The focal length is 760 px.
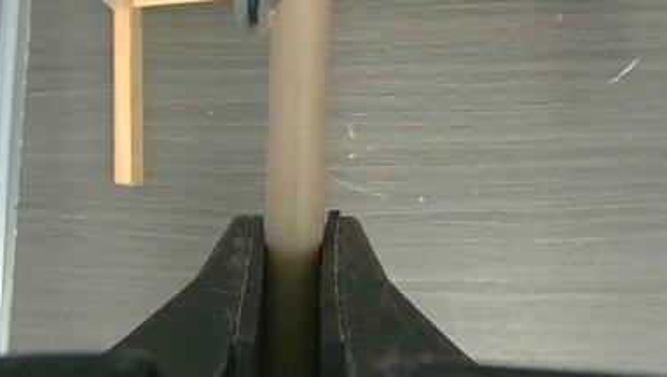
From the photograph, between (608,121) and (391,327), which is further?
(608,121)

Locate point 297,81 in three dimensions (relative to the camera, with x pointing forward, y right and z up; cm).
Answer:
(11.7, -0.6, 1.7)

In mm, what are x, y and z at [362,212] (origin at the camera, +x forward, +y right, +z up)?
(521, 19, -15)

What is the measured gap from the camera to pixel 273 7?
0.363ft

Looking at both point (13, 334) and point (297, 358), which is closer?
point (297, 358)

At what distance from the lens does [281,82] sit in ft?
0.384

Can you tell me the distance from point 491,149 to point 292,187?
1.357 ft

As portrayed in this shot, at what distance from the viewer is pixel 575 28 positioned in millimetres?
516

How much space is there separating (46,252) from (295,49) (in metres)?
0.475

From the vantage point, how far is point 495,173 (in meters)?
0.514

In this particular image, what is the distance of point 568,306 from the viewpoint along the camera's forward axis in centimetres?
50.4

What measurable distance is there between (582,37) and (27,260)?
1.384 ft

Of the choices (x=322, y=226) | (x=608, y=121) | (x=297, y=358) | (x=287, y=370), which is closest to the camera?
(x=297, y=358)

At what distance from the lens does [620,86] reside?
0.510m

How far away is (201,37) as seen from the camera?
540 mm

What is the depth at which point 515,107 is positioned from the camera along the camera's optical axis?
20.31 inches

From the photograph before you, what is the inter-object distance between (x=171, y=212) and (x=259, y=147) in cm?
7.7
